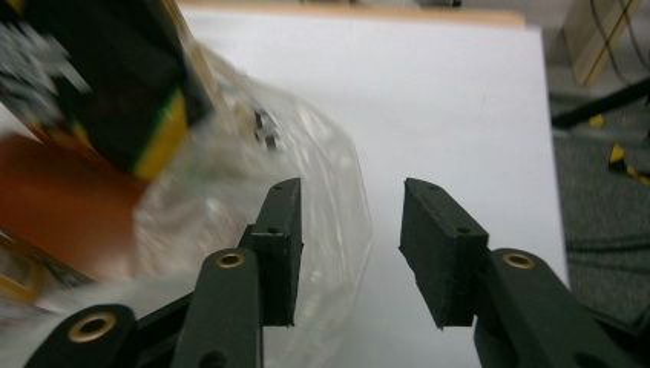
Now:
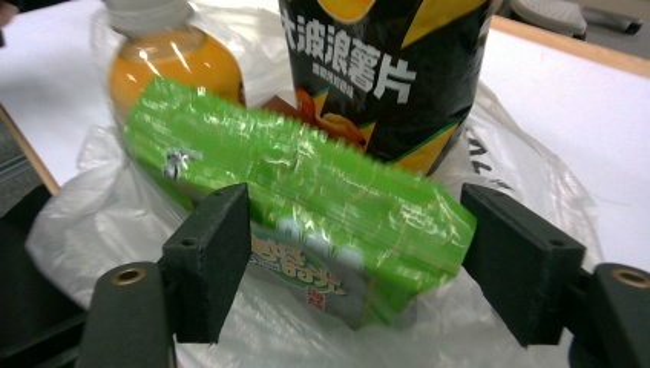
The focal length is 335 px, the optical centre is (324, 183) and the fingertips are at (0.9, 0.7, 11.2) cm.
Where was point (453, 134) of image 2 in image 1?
[190, 108]
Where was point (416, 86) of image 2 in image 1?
[79, 59]
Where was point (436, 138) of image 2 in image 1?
[168, 118]
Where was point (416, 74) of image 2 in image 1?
[58, 41]
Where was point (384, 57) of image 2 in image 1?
[10, 28]
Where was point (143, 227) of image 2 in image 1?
out of view
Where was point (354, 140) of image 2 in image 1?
[86, 152]
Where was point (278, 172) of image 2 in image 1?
out of view
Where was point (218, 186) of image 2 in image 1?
out of view
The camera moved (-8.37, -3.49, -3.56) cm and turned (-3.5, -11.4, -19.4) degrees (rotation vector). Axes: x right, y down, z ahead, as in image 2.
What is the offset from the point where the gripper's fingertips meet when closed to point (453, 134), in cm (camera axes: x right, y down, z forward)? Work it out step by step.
Match in image 1: (190, 108)
Lens distortion: small
Corrected for the turn = (190, 108) rotated by (3.5, 11.4, 19.4) degrees = (294, 62)
Disparity in x = 294 − 453 = -159 px
Pixels from centre = 294 − 324 = -30 px
Depth = (focal length × move right − pixels from centre × move ahead) / disparity = (335 × (-8.37) − (-30) × (-3.56)) / (-159) = (-2803.95 − 106.8) / (-159) = -2910.75 / (-159) = 18.3 cm
Right of the camera = (x − centre x) × depth / focal length = (453 − 324) × 18.3 / 335 = 7.0 cm
Down from the camera = (y − centre y) × depth / focal length = (134 − 183) × 18.3 / 335 = -2.7 cm
From the fingertips = (right, down, depth) − fingertips = (7.0, -2.7, 18.3) − (0.9, 0.7, 11.2) = (6.1, -3.4, 7.1) cm
Between the fingers? no
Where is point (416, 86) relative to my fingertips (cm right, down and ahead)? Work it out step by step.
Match in image 1: (79, 59)
Lens distortion: small
Corrected for the turn = (79, 59) rotated by (3.5, 11.4, 19.4) degrees = (215, -10)
Disparity in x = 215 − 416 = -201 px
Pixels from centre = 215 − 324 = -109 px
Depth = (focal length × move right − pixels from centre × move ahead) / disparity = (335 × (-8.37) − (-109) × (-3.56)) / (-201) = (-2803.95 − 388.04) / (-201) = -3191.99 / (-201) = 15.9 cm
Right of the camera = (x − centre x) × depth / focal length = (416 − 324) × 15.9 / 335 = 4.4 cm
Down from the camera = (y − centre y) × depth / focal length = (86 − 183) × 15.9 / 335 = -4.6 cm
From the fingertips = (right, down, depth) − fingertips = (4.4, -4.6, 15.9) − (0.9, 0.7, 11.2) = (3.5, -5.3, 4.7) cm
Between the fingers? no
